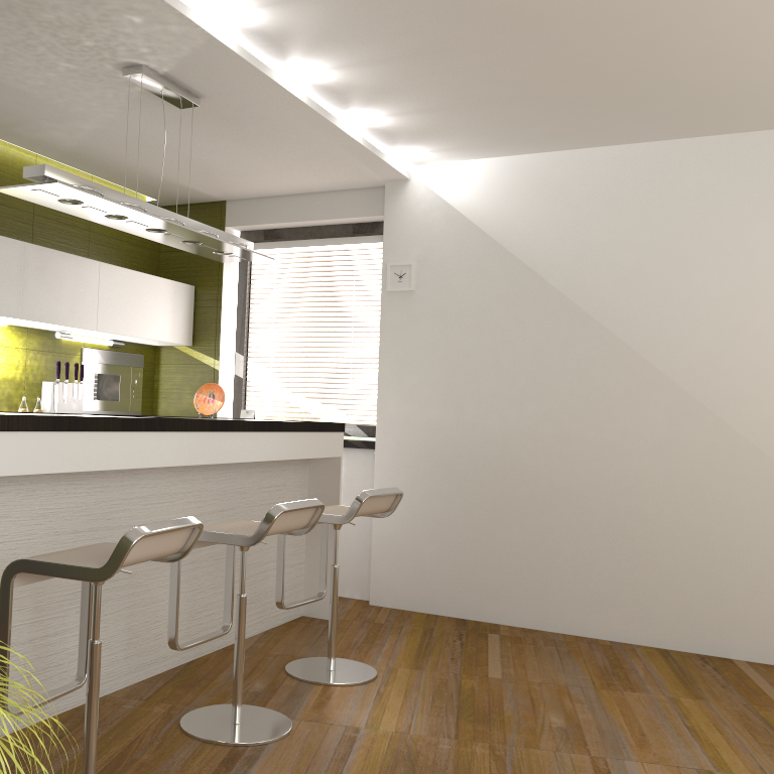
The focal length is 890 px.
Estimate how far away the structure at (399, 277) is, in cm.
557.3
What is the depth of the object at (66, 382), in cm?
552.5
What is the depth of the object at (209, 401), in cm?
481.3
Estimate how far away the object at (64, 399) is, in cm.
556.5
